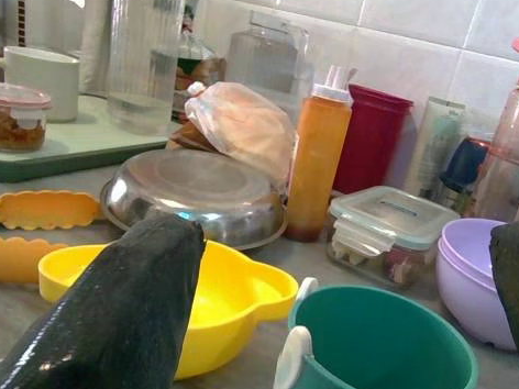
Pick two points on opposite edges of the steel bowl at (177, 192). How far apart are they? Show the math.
Physical span ≈ 16.5 cm
Edges: (110, 181), (283, 211)
Apparent span = √((283 − 110)² + (211 − 181)²) = 176 px
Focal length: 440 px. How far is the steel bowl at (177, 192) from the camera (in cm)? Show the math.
Distance from the camera = focal length × physical span ÷ apparent span = 440 × 16.5 ÷ 176 = 41.2 cm
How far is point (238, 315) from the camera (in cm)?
23.6
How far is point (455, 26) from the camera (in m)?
0.662
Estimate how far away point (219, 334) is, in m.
0.229
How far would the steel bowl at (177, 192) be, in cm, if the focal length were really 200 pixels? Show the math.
Distance from the camera = focal length × physical span ÷ apparent span = 200 × 16.5 ÷ 176 = 18.8 cm
